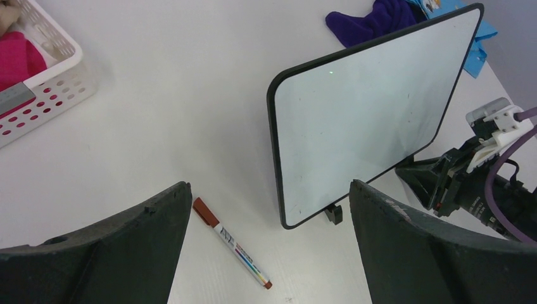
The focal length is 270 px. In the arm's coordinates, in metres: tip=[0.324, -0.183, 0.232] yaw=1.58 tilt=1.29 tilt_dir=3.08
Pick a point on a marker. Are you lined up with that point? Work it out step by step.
Marker: at (202, 210)
Where the gripper would land if lowered vertically: (231, 233)
Error right in the picture ≈ -0.038 m
Error up in the picture ≈ 0.026 m
Picture right, in the arm's axes = (cos(yaw), sin(yaw)) = (cos(1.58), sin(1.58)) = (-0.009, 1.000)
Picture up, in the arm's axes = (-sin(yaw), cos(yaw)) = (-1.000, -0.009)
Move = error right × picture right + error up × picture up = -0.038 × (-0.009, 1.000) + 0.026 × (-1.000, -0.009) = (-0.026, -0.038) m
Target = tip + move = (0.324, -0.183) + (-0.026, -0.038) = (0.298, -0.221) m
Distance to move = √((-0.026)² + (-0.038)²) = 0.046 m
Lined up (within 0.02 m)? 0.046 ≥ 0.02, so no
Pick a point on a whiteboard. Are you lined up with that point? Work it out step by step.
Whiteboard: at (358, 102)
Where the gripper would land if lowered vertically: (231, 233)
Error right in the picture ≈ 0.110 m
Error up in the picture ≈ 0.115 m
Picture right, in the arm's axes = (cos(yaw), sin(yaw)) = (cos(1.58), sin(1.58)) = (-0.009, 1.000)
Picture up, in the arm's axes = (-sin(yaw), cos(yaw)) = (-1.000, -0.009)
Move = error right × picture right + error up × picture up = 0.110 × (-0.009, 1.000) + 0.115 × (-1.000, -0.009) = (-0.116, 0.109) m
Target = tip + move = (0.324, -0.183) + (-0.116, 0.109) = (0.208, -0.074) m
Distance to move = √((-0.116)² + 0.109²) = 0.159 m
Lined up (within 0.02 m)? 0.159 ≥ 0.02, so no
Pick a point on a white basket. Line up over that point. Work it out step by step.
White basket: at (38, 98)
Where the gripper would land if lowered vertically: (231, 233)
Error right in the picture ≈ -0.222 m
Error up in the picture ≈ 0.130 m
Picture right, in the arm's axes = (cos(yaw), sin(yaw)) = (cos(1.58), sin(1.58)) = (-0.009, 1.000)
Picture up, in the arm's axes = (-sin(yaw), cos(yaw)) = (-1.000, -0.009)
Move = error right × picture right + error up × picture up = -0.222 × (-0.009, 1.000) + 0.130 × (-1.000, -0.009) = (-0.128, -0.223) m
Target = tip + move = (0.324, -0.183) + (-0.128, -0.223) = (0.196, -0.406) m
Distance to move = √((-0.128)² + (-0.223)²) = 0.257 m
Lined up before the move (within 0.02 m)? 0.257 ≥ 0.02, so no
